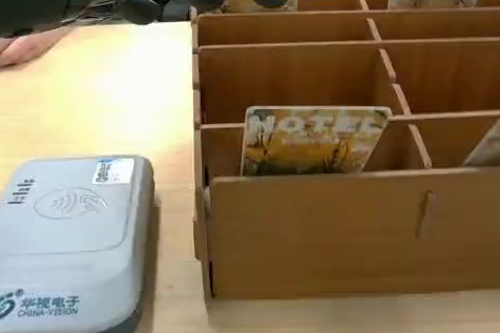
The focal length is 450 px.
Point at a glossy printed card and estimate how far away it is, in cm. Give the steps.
Pixel: (315, 141)
Opposite edges: (243, 141), (378, 141)
Size in the image = 378 − 243 = 135 px
Actual size ≈ 5.3 cm
Distance = focal length × actual size / size in the image = 450 × 5.3 / 135 = 17.7 cm
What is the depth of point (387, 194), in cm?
18.7
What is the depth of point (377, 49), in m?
0.234
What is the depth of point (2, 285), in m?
0.189
